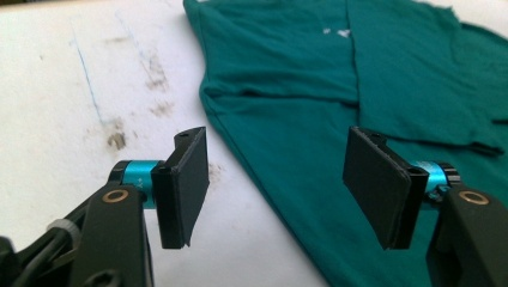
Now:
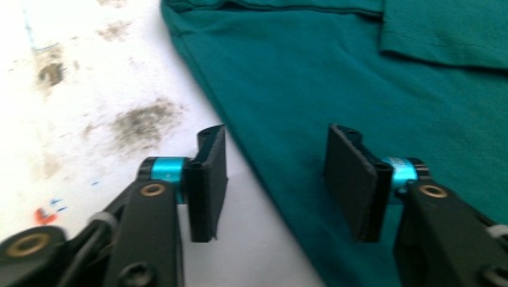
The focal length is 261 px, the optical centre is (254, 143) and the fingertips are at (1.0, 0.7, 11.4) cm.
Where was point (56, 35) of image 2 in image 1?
[119, 111]
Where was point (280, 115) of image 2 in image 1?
[294, 174]
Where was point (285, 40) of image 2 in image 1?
[291, 119]
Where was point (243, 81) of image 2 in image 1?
[264, 149]
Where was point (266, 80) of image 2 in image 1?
[281, 149]
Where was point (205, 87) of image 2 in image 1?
[238, 154]
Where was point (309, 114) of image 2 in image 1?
[314, 173]
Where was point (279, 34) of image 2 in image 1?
[287, 115]
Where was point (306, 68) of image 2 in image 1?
[308, 140]
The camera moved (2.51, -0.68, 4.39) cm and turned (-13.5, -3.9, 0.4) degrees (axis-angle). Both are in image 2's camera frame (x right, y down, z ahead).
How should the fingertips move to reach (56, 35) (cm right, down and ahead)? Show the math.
Match in image 1: (119, 111)
Lens distortion: small
Without the rotation = (119, 111) rotated by (13.5, 3.9, -0.4) degrees = (133, 49)
Shift in x = 133 - 56 = 77 px
Pixels from centre = 133 - 254 = -121 px
Depth = (focal length · move right - pixels from centre · move ahead) / shift = (261 · 2.51 - (-121) · 4.39) / 77 = (655.11 - (-531.19)) / 77 = 1186.3 / 77 = 15.4 cm
Right of the camera ≈ -11.8 cm
Down from the camera ≈ -6.5 cm
From the fingertips = (right, down, depth) - fingertips = (-11.8, -6.5, 15.4) - (1.0, 0.7, 11.4) = (-12.8, -7.2, 4.0) cm
Would closing now pinch that exact spot? no
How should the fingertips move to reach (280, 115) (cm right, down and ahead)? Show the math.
Match in image 1: (294, 174)
Lens distortion: small
Without the rotation = (294, 174) rotated by (13.5, 3.9, -0.4) degrees = (312, 112)
Shift in x = 312 - 280 = 32 px
Pixels from centre = 312 - 254 = 58 px
Depth = (focal length · move right - pixels from centre · move ahead) / shift = (261 · 2.51 - 58 · 4.39) / 32 = (655.11 - 254.62) / 32 = 400.49 / 32 = 12.5 cm
Right of the camera = (x - centre x) · depth / focal length = (280 - 254) · 12.5 / 261 = 1.2 cm
Down from the camera = (y - centre y) · depth / focal length = (115 - 143) · 12.5 / 261 = -1.3 cm
From the fingertips = (right, down, depth) - fingertips = (1.2, -1.3, 12.5) - (1.0, 0.7, 11.4) = (0.2, -2.0, 1.1) cm
Would closing now pinch that exact spot? no
